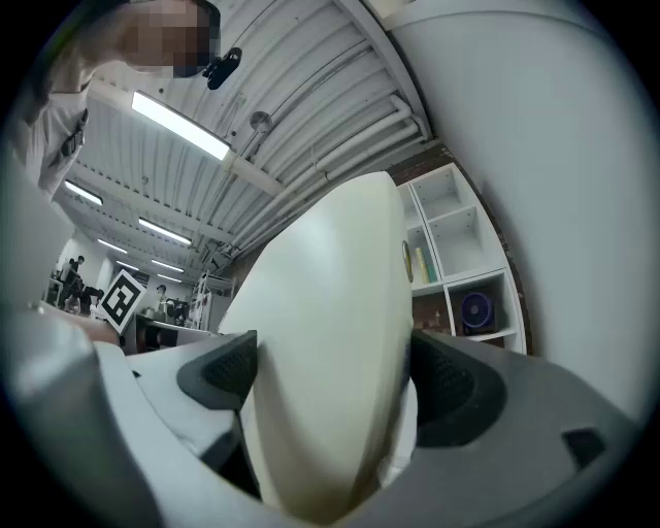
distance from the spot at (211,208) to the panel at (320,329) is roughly 11.6 ft
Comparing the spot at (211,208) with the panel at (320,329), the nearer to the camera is the panel at (320,329).
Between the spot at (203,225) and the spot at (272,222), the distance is 6.7 ft.
